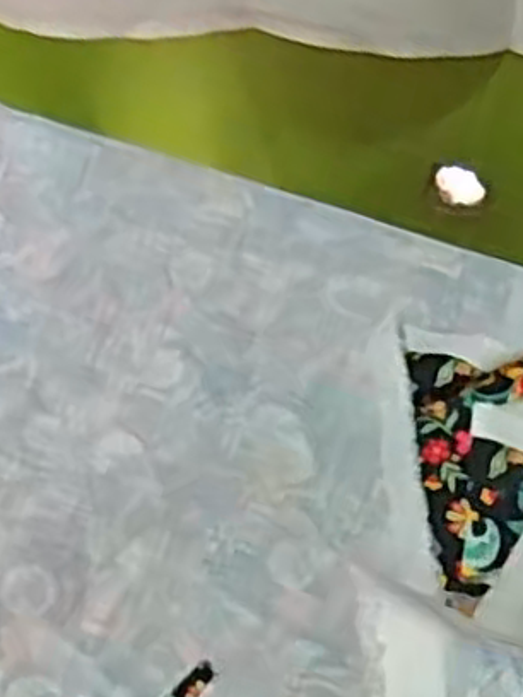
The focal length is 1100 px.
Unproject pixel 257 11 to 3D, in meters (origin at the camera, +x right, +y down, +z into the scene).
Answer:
(-0.001, -0.259, 0.871)

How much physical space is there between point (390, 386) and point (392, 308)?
6.1cm

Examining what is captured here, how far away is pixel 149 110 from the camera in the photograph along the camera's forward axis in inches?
46.75

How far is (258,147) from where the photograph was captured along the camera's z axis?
1.107 metres

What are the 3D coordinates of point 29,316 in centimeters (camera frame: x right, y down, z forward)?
(-13.6, -1.8, 67.9)

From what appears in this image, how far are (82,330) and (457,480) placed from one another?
239 millimetres

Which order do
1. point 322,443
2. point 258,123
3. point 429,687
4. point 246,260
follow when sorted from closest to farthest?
point 429,687, point 322,443, point 246,260, point 258,123

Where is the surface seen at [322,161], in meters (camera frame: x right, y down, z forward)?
(0.060, -0.178, 1.064)

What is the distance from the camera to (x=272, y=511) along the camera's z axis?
23.52 inches

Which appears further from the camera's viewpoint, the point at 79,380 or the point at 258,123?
the point at 258,123

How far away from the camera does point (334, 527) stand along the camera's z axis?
0.595m

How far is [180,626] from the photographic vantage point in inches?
22.59

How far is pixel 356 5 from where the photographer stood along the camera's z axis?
0.861m

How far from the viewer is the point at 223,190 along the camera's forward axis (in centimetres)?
71.7

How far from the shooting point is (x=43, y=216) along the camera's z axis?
2.344 ft

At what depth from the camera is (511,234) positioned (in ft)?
3.388

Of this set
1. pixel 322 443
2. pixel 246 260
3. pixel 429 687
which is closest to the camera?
pixel 429 687

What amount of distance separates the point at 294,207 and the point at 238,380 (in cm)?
12.5

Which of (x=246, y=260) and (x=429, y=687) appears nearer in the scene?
(x=429, y=687)

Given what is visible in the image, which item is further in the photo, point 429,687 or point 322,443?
point 322,443

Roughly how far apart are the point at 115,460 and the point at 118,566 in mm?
67

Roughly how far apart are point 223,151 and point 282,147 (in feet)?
0.264

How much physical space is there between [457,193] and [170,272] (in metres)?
0.437
